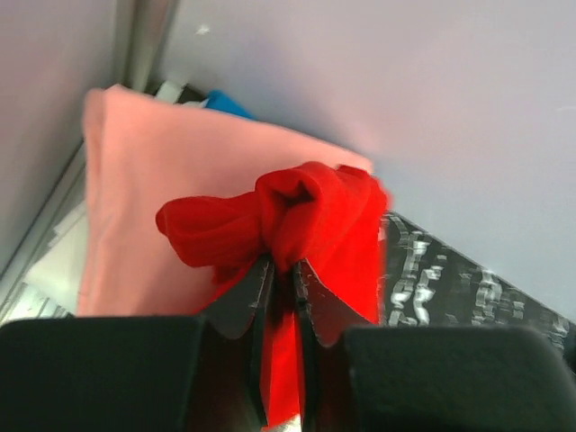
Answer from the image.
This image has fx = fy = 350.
The depth of the surface at (491,87) is 215 mm.
Measured from the camera, the surface at (382,49) is 216 mm away.
The surface at (160,202) sits 233 mm from the camera.
The camera's distance to the surface at (191,62) comes out to 296 mm.
